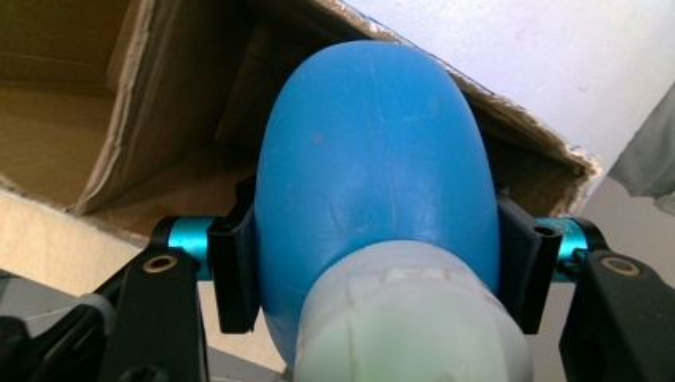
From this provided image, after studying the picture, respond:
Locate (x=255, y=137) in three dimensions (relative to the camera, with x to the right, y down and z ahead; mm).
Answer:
(-64, -41, 268)

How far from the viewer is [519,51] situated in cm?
25.7

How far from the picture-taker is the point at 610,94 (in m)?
0.267

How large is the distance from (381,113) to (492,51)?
0.742 ft

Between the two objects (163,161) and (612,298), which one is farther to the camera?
(163,161)

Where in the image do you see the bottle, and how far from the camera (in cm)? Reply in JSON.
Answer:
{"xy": [370, 174], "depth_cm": 7.4}

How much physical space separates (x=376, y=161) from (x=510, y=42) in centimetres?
24.1

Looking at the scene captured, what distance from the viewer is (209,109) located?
0.692 ft

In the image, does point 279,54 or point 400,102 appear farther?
point 279,54

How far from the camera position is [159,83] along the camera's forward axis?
0.404ft

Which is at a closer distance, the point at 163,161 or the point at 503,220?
the point at 503,220

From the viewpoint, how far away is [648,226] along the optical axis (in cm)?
75.5

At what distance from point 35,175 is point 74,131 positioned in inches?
2.18

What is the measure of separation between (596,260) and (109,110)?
0.836ft

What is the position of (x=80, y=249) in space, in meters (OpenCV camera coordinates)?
(-0.238, 0.054, 0.317)

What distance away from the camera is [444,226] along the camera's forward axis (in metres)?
0.074

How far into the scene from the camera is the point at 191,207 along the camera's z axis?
0.149 m

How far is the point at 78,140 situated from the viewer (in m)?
0.160
